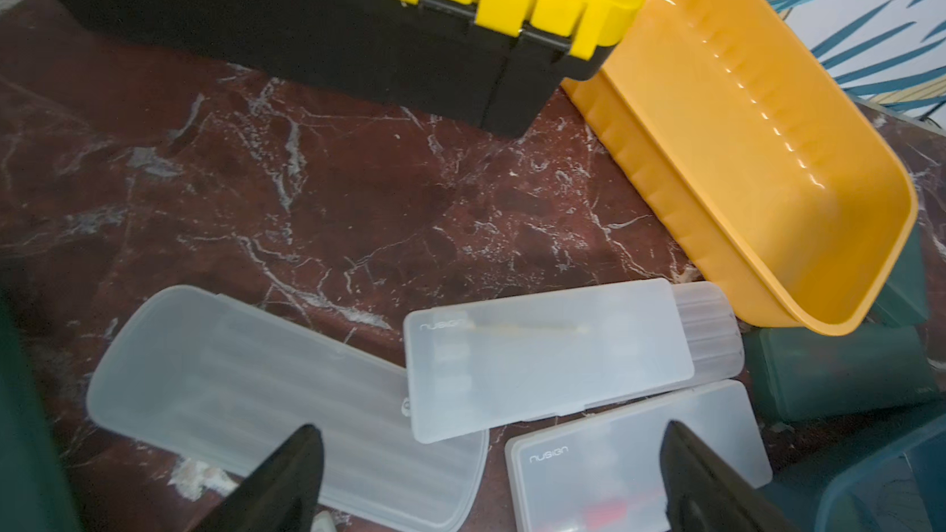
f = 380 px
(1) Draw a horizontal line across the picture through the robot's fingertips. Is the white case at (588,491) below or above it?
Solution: In the picture, the white case at (588,491) is below the robot's fingertips.
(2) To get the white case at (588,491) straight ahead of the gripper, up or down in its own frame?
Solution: Move the gripper down.
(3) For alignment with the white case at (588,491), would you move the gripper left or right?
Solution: Going by the photo, right.
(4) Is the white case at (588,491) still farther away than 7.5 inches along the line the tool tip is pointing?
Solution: no
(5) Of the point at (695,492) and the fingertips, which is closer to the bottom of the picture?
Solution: The point at (695,492) is closer to the bottom edge than the fingertips.
